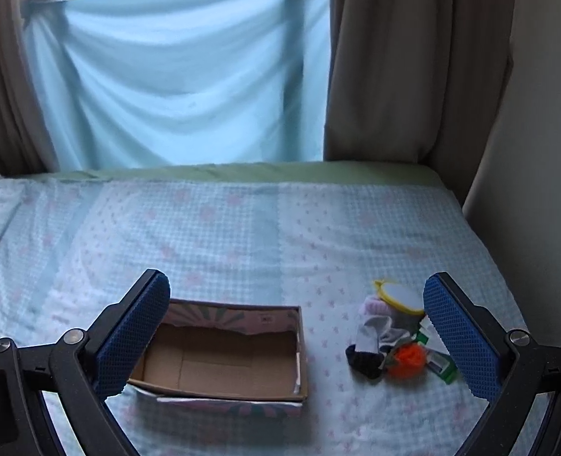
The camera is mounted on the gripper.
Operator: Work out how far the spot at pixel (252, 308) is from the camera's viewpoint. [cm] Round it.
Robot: 51 cm
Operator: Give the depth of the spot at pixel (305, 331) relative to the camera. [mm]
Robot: 581 mm
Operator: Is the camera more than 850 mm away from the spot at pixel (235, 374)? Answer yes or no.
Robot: No
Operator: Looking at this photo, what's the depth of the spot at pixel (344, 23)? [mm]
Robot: 667 mm
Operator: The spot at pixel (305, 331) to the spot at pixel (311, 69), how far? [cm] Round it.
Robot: 85 cm
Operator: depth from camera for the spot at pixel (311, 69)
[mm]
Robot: 957 mm
